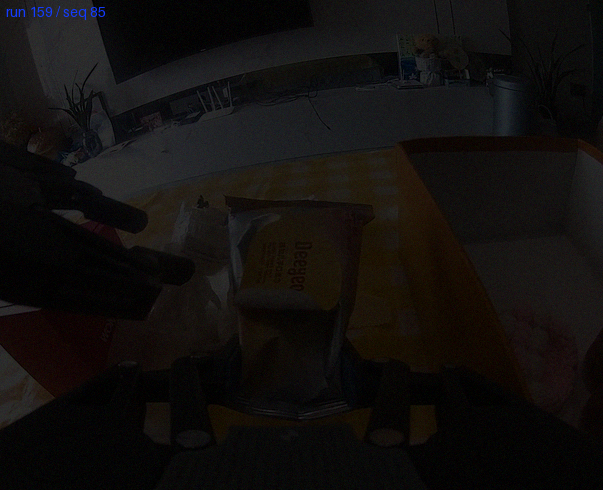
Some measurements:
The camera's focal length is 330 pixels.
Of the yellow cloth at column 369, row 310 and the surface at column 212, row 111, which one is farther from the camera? the surface at column 212, row 111
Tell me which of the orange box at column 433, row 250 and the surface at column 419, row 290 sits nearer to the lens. the orange box at column 433, row 250
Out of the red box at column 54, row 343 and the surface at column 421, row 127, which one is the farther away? the surface at column 421, row 127
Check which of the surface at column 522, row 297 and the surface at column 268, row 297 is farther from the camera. the surface at column 522, row 297
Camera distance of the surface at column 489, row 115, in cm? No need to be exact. ~150 centimetres
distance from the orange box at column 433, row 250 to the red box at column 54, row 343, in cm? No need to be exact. ~27 centimetres
